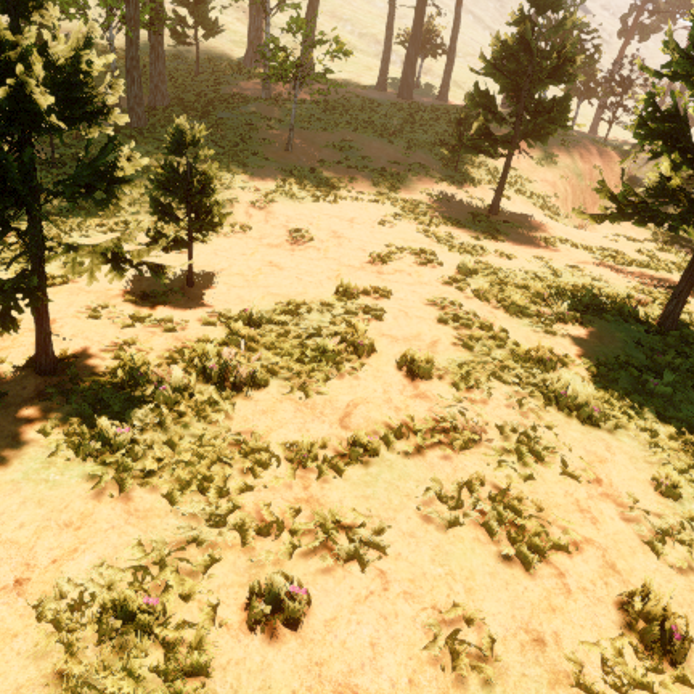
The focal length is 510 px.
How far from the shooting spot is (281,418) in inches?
305

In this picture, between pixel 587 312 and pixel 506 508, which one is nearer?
pixel 506 508

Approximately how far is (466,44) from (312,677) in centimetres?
6851

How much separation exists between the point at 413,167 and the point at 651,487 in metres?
19.9

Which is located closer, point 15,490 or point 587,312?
point 15,490

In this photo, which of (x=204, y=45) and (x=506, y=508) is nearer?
(x=506, y=508)

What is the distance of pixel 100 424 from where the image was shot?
21.4ft

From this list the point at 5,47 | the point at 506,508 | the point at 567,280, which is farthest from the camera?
the point at 567,280

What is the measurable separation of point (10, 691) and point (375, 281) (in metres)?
10.5

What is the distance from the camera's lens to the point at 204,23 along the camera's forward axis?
29046 millimetres

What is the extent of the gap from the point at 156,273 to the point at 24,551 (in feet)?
12.1

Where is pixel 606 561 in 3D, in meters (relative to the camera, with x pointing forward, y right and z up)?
(6.44, 3.11, -2.55)

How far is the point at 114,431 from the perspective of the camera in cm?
686

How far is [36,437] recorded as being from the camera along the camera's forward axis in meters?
6.56

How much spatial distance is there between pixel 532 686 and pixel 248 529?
122 inches

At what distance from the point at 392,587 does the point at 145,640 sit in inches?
95.1

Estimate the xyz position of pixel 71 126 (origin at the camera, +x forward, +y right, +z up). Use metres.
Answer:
(6.59, -3.68, 2.96)

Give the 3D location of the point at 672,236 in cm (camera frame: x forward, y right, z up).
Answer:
(2391, 1507, 518)

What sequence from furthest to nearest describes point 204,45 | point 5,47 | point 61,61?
point 204,45
point 61,61
point 5,47

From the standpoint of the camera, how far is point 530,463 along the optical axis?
7.59m

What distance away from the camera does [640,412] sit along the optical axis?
30.4 ft

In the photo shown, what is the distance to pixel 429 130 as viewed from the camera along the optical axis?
28.5 meters

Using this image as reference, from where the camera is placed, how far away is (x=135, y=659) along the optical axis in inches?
173
